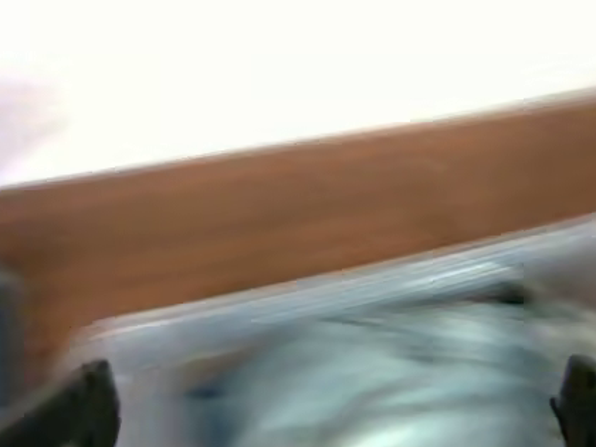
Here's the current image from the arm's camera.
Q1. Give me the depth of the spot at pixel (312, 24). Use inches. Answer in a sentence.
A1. The estimated depth of the spot at pixel (312, 24) from the camera is 13.1 inches.

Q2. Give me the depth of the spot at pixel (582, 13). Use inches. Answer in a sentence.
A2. The estimated depth of the spot at pixel (582, 13) from the camera is 15.4 inches.

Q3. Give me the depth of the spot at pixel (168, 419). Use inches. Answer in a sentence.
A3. The estimated depth of the spot at pixel (168, 419) from the camera is 14.5 inches.

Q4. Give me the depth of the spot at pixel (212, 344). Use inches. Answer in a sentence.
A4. The estimated depth of the spot at pixel (212, 344) from the camera is 15.3 inches.

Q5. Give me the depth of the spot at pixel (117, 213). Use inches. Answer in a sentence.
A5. The estimated depth of the spot at pixel (117, 213) from the camera is 16.7 inches.

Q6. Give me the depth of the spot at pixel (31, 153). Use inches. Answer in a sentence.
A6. The estimated depth of the spot at pixel (31, 153) from the camera is 15.4 inches.

